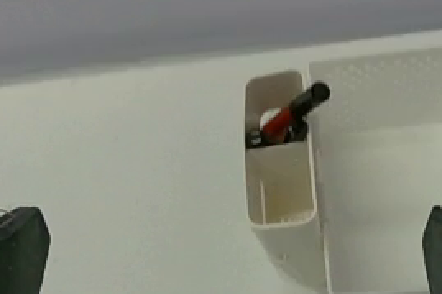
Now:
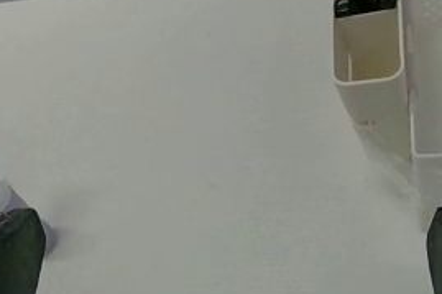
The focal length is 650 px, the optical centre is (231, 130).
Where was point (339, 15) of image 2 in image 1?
[250, 146]
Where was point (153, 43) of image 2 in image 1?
[57, 149]
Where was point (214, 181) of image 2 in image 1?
out of view
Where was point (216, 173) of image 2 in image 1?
out of view
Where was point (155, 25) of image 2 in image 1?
[58, 129]
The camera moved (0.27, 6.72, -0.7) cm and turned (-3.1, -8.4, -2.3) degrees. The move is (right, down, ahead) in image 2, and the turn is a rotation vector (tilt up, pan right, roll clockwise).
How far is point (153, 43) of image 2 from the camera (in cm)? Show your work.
In image 1: (57, 149)
Lens distortion: small
Corrected for the turn = (57, 149) rotated by (3.1, 8.4, 2.3) degrees = (156, 109)
Disparity in y = 109 - 43 = 66 px
Pixels from centre = 109 - 130 = -21 px
Depth = (focal length × move down - pixels from centre × move ahead) / disparity = (650 × 6.72 - (-21) × (-0.7)) / 66 = (4368 - 14.7) / 66 = 4353.3 / 66 = 66.0 cm
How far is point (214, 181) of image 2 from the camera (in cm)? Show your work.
In image 1: out of view, so can't triangulate
Depth by eye ≈ 53.8 cm
